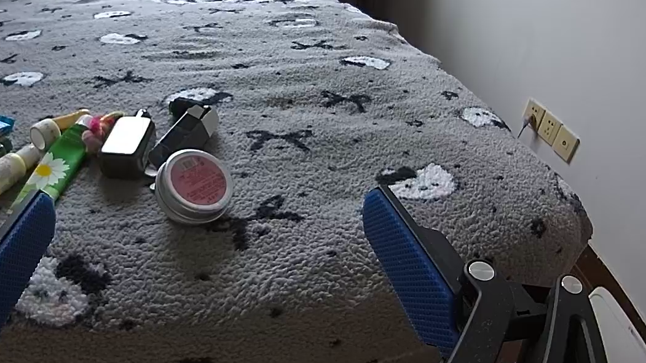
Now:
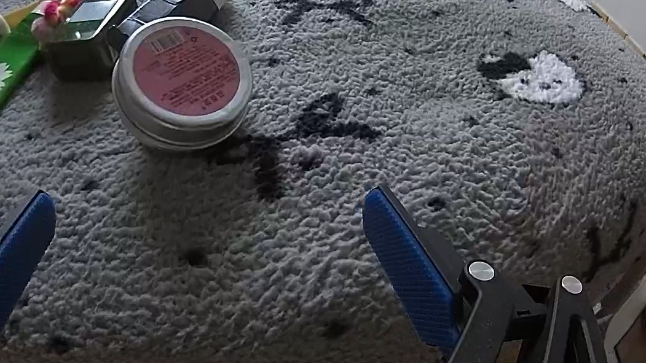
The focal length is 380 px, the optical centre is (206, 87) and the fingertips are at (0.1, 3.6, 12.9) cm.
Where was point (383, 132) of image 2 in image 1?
[305, 217]
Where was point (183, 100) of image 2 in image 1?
[197, 197]
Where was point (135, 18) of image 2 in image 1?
[162, 144]
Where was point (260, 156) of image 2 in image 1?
[236, 228]
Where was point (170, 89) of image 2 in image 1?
[190, 191]
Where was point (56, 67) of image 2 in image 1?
[104, 167]
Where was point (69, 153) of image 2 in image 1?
[123, 222]
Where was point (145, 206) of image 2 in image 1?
[175, 252]
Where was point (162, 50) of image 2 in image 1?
[185, 169]
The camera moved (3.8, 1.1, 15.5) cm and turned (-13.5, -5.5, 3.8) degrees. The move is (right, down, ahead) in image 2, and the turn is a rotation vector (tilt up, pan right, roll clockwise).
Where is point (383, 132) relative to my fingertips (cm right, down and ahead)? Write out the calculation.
In image 1: (305, 217)
Lens distortion: noticeable, but triangulation still works here
Without the rotation = (305, 217) rotated by (13.5, 5.5, -3.8) degrees = (345, 117)
Shift in x = 345 − 383 = -38 px
Pixels from centre = 345 − 206 = 139 px
Depth = (focal length × move right − pixels from centre × move ahead) / shift = (380 × 3.8 − 139 × 15.5) / (-38) = (1444 − 2154.5) / (-38) = -710.5 / (-38) = 18.7 cm
Right of the camera ≈ 9.5 cm
Down from the camera ≈ 2.4 cm
From the fingertips = (right, down, depth) − fingertips = (9.5, 2.4, 18.7) − (0.1, 3.6, 12.9) = (9.4, -1.2, 5.8) cm
Between the fingers? no
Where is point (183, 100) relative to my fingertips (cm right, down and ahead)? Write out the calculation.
In image 1: (197, 197)
Lens distortion: small
Without the rotation = (197, 197) rotated by (13.5, 5.5, -3.8) degrees = (237, 104)
Shift in x = 237 − 183 = 54 px
Pixels from centre = 237 − 206 = 31 px
Depth = (focal length × move right − pixels from centre × move ahead) / shift = (380 × 3.8 − 31 × 15.5) / 54 = (1444 − 480.5) / 54 = 963.5 / 54 = 17.8 cm
Right of the camera = (x − centre x) × depth / focal length = (183 − 206) × 17.8 / 380 = -1.1 cm
Down from the camera = (y − centre y) × depth / focal length = (100 − 87) × 17.8 / 380 = 0.6 cm
From the fingertips = (right, down, depth) − fingertips = (-1.1, 0.6, 17.8) − (0.1, 3.6, 12.9) = (-1.2, -3.0, 4.9) cm
Between the fingers? no
